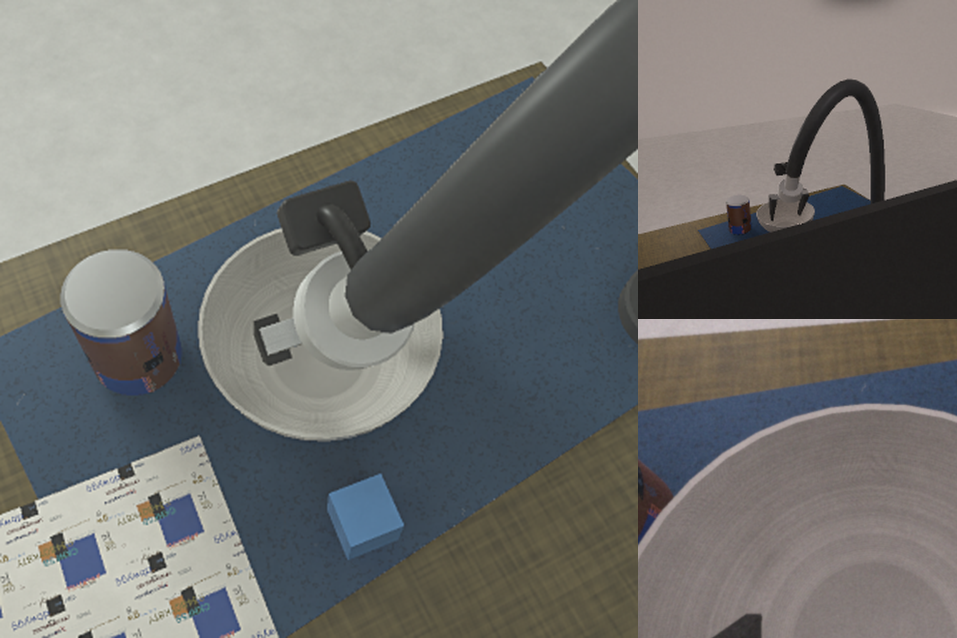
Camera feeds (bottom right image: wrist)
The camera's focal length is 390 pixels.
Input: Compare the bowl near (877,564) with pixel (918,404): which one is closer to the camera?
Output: the bowl near (877,564)
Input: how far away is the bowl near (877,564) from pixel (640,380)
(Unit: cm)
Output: ~19.8 centimetres
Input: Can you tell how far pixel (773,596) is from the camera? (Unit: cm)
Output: ~19.1 centimetres
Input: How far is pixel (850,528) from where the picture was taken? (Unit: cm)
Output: ~19.7 centimetres
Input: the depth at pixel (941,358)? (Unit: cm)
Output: ~24.7 centimetres
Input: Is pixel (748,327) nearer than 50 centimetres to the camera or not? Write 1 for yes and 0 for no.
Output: 0
